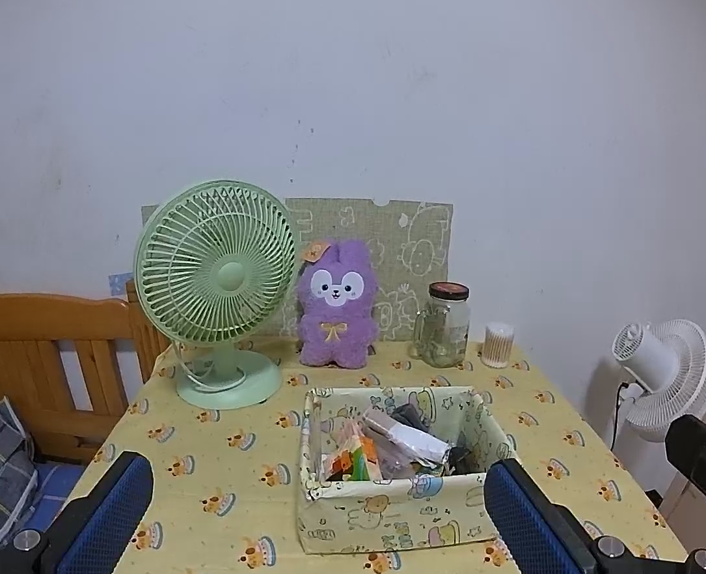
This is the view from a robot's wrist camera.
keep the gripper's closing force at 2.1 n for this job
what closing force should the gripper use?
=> 2.1 n
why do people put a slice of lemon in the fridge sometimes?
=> it can help freshen up the smell inside.
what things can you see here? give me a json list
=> ["green fan", "purple plush toy", "glass jar with lid", "small tub of cotton swabs", "storage box", "white fan", "wooden chair or bed frame", "tablecloth"]
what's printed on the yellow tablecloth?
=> small repeated cartoon animals
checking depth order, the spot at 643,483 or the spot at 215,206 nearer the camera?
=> The spot at 215,206
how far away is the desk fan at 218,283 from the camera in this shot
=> 452mm
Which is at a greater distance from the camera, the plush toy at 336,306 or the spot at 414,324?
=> The spot at 414,324
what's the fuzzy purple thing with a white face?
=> it's a plush toy with long ears and a little bow.
